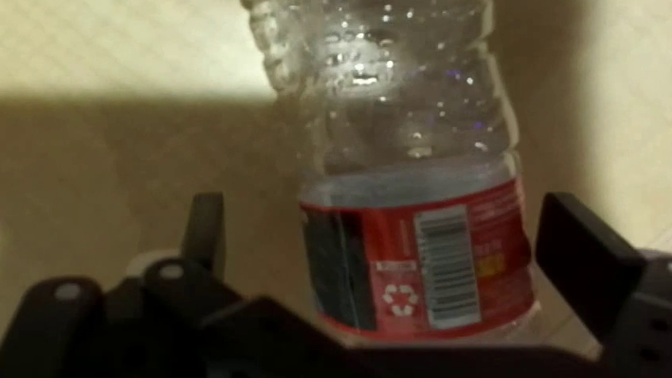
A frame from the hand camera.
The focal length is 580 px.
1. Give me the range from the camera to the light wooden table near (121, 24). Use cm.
19.5
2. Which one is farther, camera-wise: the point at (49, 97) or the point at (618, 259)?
point at (49, 97)
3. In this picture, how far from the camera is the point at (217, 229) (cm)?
13.4
